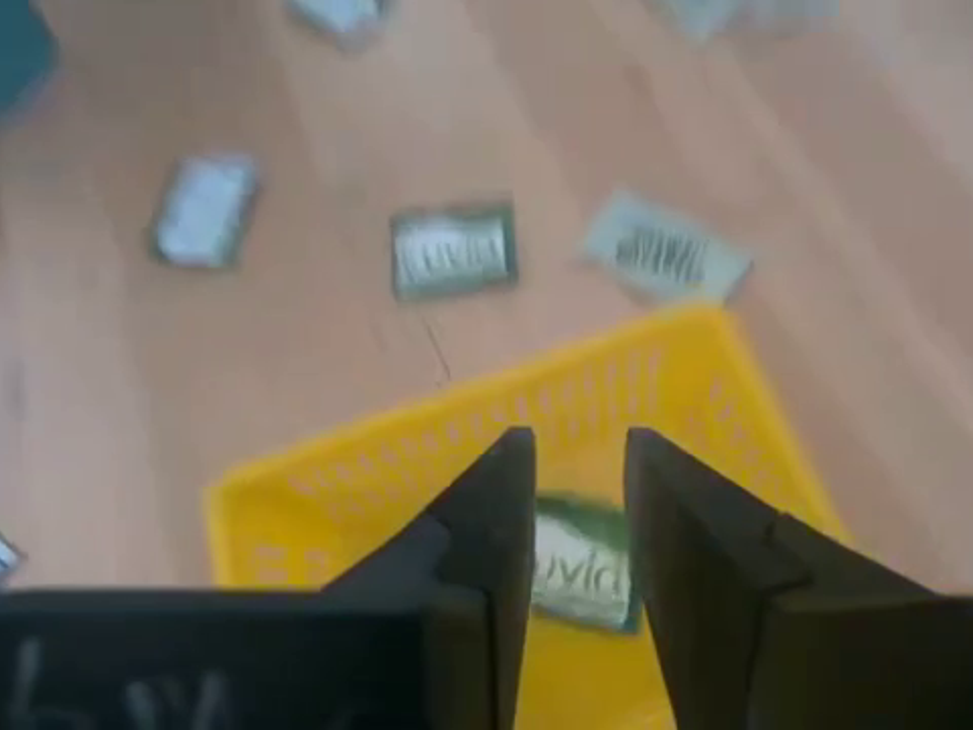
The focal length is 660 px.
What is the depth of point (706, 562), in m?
0.074
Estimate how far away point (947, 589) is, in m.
0.200
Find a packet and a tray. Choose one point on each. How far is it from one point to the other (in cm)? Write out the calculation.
Packet: at (572, 568), depth ≈ 20.0 cm
Tray: at (313, 503), depth ≈ 19.9 cm
Gap in the image plane ≈ 8.2 cm
Depth gap = 20.0 - 19.9 = 0.1 cm
Distance = √(gap in the image plane² + depth gap²) = √(8.2² + 0.1²) = 8.2 cm
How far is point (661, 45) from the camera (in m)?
0.295
